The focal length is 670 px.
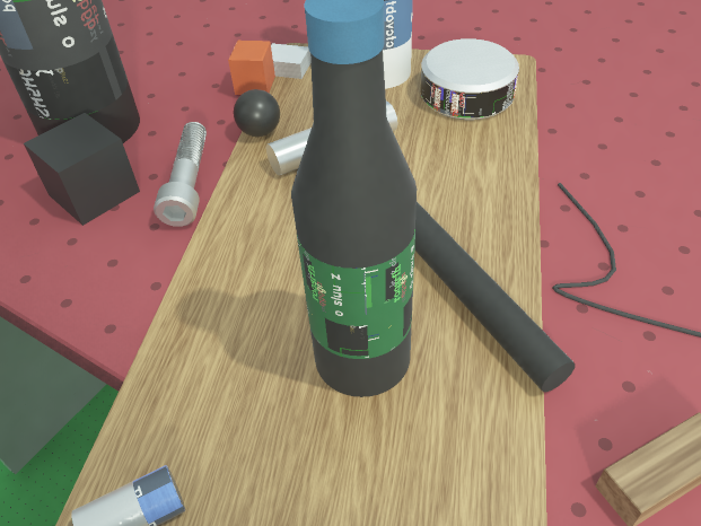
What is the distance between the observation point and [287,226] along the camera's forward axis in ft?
1.64

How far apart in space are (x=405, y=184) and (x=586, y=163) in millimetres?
294

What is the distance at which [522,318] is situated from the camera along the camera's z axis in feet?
1.32

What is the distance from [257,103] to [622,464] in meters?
0.38

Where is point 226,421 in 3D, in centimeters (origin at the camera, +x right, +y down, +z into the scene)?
(-7.3, 9.3, 39.2)

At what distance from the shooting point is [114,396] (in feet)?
4.23

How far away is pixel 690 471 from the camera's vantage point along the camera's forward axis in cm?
34.0

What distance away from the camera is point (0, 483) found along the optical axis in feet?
3.87

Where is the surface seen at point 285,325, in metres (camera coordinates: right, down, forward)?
(-0.043, 0.041, 0.438)

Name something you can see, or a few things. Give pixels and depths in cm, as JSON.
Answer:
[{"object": "bolt", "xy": [180, 189], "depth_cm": 49.0}, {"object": "battery", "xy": [126, 513], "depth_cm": 33.3}, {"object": "ball", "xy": [256, 113], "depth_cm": 54.9}, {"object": "cube", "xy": [82, 167], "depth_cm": 48.9}]

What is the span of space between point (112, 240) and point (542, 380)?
0.33m

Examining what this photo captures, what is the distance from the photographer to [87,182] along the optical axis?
0.50 m

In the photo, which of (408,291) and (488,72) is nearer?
(408,291)

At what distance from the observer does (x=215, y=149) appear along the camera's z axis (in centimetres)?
57.4

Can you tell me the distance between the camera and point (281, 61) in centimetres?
63.0

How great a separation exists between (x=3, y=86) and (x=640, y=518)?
0.66 metres
